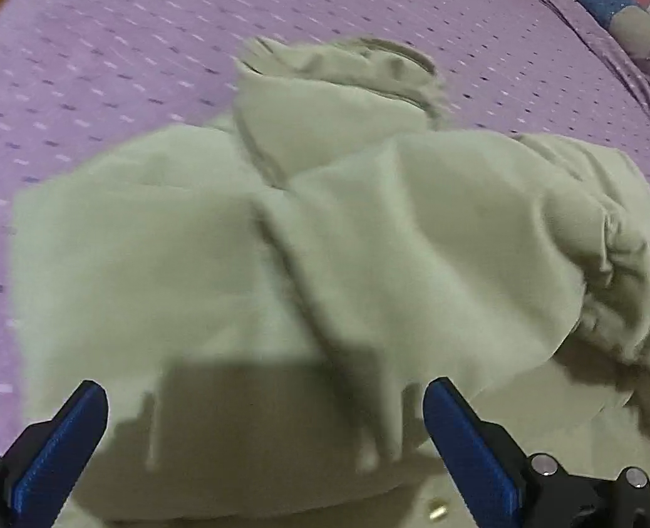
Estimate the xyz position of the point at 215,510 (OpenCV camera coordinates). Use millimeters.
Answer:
(-45, 110, 143)

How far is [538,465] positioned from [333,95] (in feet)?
0.91

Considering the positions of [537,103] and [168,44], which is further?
[537,103]

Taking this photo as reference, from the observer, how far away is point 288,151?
10.81 inches

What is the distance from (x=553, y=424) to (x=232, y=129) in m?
0.34

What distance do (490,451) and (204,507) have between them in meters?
0.13

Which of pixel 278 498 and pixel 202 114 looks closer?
pixel 278 498

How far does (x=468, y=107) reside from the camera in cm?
44.7

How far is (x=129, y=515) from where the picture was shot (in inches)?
5.48

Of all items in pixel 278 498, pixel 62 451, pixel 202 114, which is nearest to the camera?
pixel 62 451

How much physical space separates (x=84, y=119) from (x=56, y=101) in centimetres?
6.4

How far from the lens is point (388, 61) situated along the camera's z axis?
29.3cm

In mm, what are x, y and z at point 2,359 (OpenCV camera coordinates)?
(-246, 73, 216)

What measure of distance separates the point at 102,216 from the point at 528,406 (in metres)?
0.30

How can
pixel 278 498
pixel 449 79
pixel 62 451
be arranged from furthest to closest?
1. pixel 449 79
2. pixel 278 498
3. pixel 62 451

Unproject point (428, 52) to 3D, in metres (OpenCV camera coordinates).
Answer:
(0.161, -0.303, 0.492)

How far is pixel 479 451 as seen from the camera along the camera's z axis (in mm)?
80

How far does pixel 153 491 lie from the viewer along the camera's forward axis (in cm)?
14.1

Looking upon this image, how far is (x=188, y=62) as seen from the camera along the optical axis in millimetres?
392

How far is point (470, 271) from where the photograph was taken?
16.4cm

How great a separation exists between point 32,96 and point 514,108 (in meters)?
0.63

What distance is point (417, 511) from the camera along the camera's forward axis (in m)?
0.19
